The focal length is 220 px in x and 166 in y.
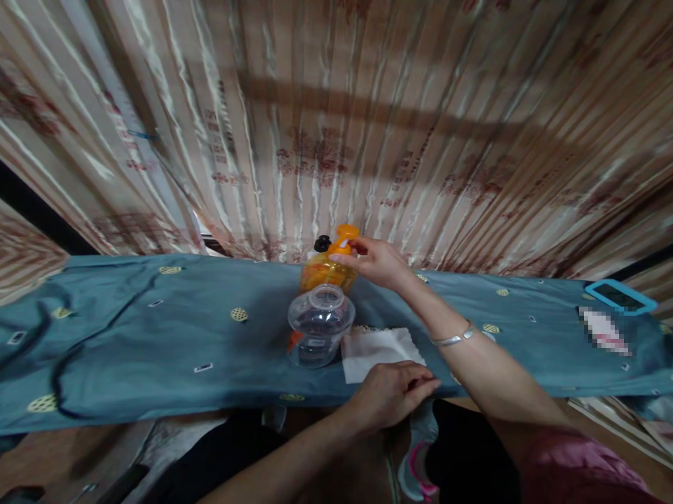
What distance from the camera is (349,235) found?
0.29 m

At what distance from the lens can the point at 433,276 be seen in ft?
2.00

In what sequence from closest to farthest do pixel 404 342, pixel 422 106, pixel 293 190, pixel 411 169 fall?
1. pixel 404 342
2. pixel 422 106
3. pixel 411 169
4. pixel 293 190

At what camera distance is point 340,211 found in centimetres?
88.7

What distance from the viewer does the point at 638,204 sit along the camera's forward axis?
2.731 ft

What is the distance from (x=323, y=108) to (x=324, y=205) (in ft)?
1.21

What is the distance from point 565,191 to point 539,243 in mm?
328

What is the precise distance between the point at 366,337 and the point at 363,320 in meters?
0.05

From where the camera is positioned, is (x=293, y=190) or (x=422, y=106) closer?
(x=422, y=106)

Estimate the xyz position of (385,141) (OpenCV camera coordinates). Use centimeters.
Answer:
(15.5, -45.7, 70.4)

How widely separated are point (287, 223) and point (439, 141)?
0.66 m

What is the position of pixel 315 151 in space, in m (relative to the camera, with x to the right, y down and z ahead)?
(-0.062, -0.411, 0.716)

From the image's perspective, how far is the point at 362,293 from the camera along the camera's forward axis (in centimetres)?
50.7

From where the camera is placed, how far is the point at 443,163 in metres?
0.76

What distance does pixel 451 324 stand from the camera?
23.2 centimetres

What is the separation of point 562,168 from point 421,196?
0.55m

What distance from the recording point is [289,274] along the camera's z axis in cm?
56.6

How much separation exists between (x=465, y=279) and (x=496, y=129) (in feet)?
2.00

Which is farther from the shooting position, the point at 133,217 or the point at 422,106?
the point at 133,217

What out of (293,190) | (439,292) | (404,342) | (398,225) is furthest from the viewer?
(398,225)

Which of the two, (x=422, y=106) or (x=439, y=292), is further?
(x=422, y=106)

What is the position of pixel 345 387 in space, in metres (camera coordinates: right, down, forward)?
(0.015, 0.295, 0.358)

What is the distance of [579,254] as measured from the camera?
1.03 m
